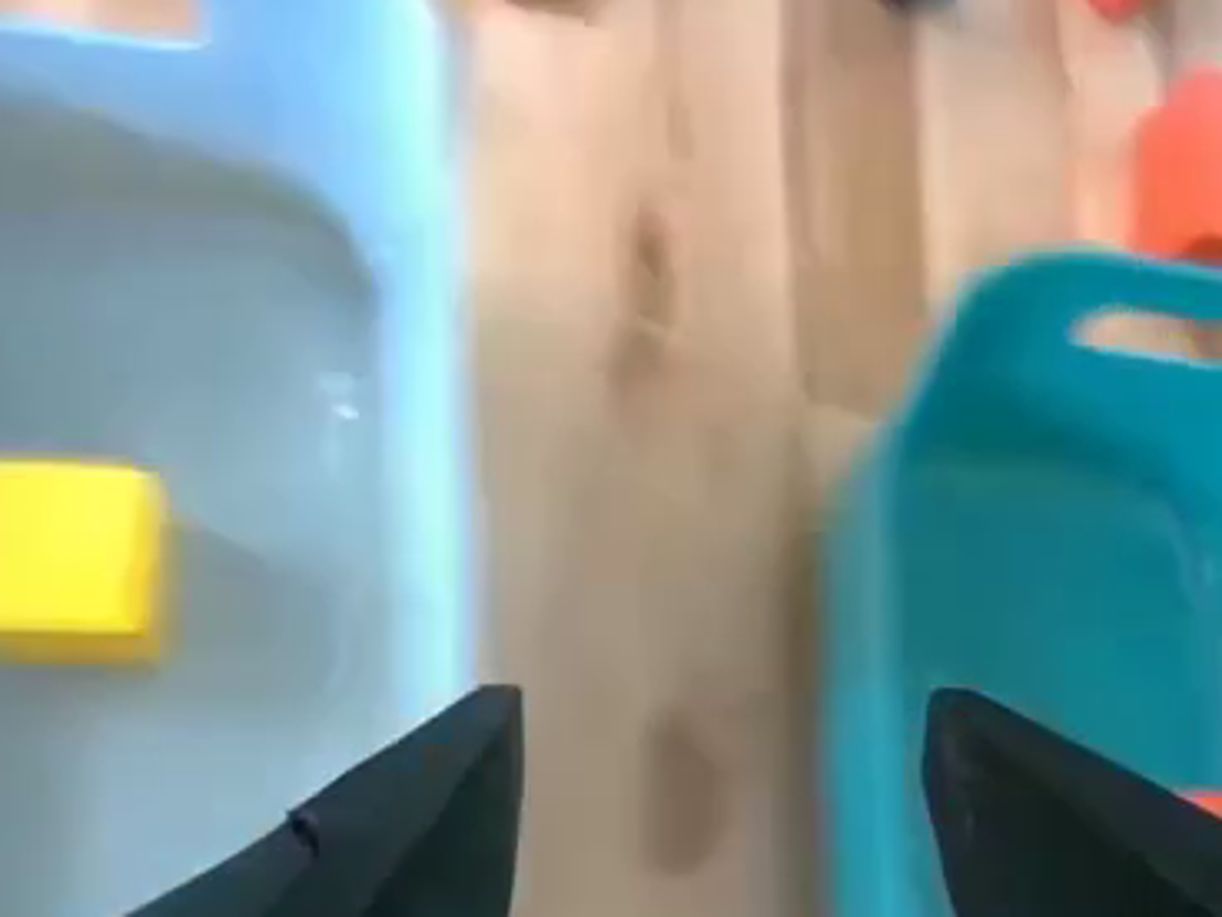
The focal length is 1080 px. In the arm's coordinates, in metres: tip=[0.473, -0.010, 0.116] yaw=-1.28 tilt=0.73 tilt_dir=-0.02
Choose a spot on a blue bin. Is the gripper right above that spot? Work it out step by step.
Blue bin: at (1193, 549)
Going straight down, the gripper lands at: (536, 840)
Gap right in the image ≈ 0.174 m
Gap up in the image ≈ 0.078 m
Image right, in the arm's axes = (cos(yaw), sin(yaw)) = (cos(-1.28), sin(-1.28)) = (0.287, -0.958)
Image up, in the arm's axes = (-sin(yaw), cos(yaw)) = (0.958, 0.287)
Move = gap right × image right + gap up × image up = 0.174 × (0.287, -0.958) + 0.078 × (0.958, 0.287) = (0.125, -0.144) m
Target = tip + move = (0.473, -0.010) + (0.125, -0.144) = (0.598, -0.154) m
Distance to move = √(0.125² + (-0.144)²) = 0.191 m
Lined up (within 0.02 m)? 0.191 ≥ 0.02, so no
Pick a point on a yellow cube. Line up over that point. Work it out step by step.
Yellow cube: at (51, 539)
Going straight down, the gripper lands at: (536, 840)
Gap right in the image ≈ -0.092 m
Gap up in the image ≈ 0.045 m
Image right, in the arm's axes = (cos(yaw), sin(yaw)) = (cos(-1.28), sin(-1.28)) = (0.287, -0.958)
Image up, in the arm's axes = (-sin(yaw), cos(yaw)) = (0.958, 0.287)
Move = gap right × image right + gap up × image up = -0.092 × (0.287, -0.958) + 0.045 × (0.958, 0.287) = (0.017, 0.101) m
Target = tip + move = (0.473, -0.010) + (0.017, 0.101) = (0.490, 0.091) m
Distance to move = √(0.017² + 0.101²) = 0.102 m
Lined up before the move (within 0.02 m)? 0.102 ≥ 0.02, so no
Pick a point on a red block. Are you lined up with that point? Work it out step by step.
Red block: at (1217, 134)
Going straight down, the gripper lands at: (536, 840)
Gap right in the image ≈ 0.194 m
Gap up in the image ≈ 0.205 m
Image right, in the arm's axes = (cos(yaw), sin(yaw)) = (cos(-1.28), sin(-1.28)) = (0.287, -0.958)
Image up, in the arm's axes = (-sin(yaw), cos(yaw)) = (0.958, 0.287)
Move = gap right × image right + gap up × image up = 0.194 × (0.287, -0.958) + 0.205 × (0.958, 0.287) = (0.252, -0.127) m
Target = tip + move = (0.473, -0.010) + (0.252, -0.127) = (0.725, -0.137) m
Distance to move = √(0.252² + (-0.127)²) = 0.282 m
Lined up (within 0.02 m)? 0.282 ≥ 0.02, so no
